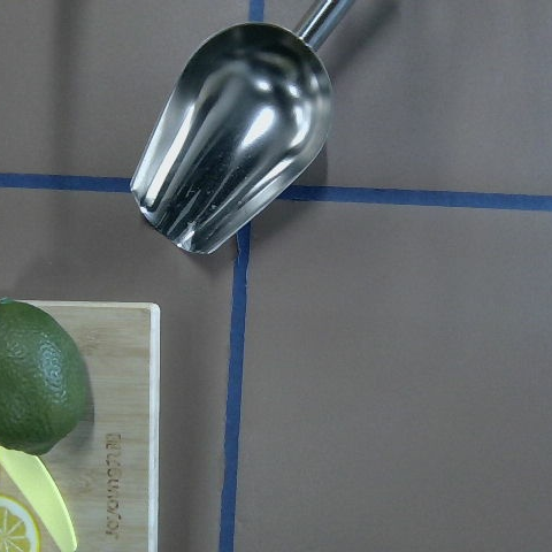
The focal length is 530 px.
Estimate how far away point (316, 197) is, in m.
0.360
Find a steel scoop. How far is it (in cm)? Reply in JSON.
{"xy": [238, 132], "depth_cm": 33.7}
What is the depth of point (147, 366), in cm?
35.3
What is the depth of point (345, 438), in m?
0.361
